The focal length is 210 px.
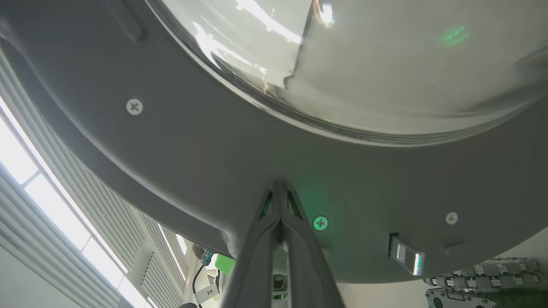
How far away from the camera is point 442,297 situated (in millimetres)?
319

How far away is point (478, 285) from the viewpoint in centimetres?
28.4

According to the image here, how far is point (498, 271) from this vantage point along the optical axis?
0.28 metres

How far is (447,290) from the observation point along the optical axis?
12.50 inches
